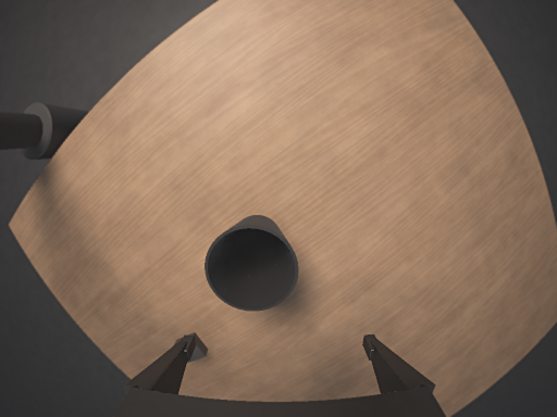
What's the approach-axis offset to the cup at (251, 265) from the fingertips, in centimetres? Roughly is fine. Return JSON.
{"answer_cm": 19}

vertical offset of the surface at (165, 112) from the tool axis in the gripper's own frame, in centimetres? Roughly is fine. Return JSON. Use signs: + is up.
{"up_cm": 17}

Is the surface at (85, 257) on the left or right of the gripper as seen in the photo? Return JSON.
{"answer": "left"}

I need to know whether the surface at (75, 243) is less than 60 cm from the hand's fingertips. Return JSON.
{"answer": true}

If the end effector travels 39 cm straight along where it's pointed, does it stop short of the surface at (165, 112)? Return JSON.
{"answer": false}

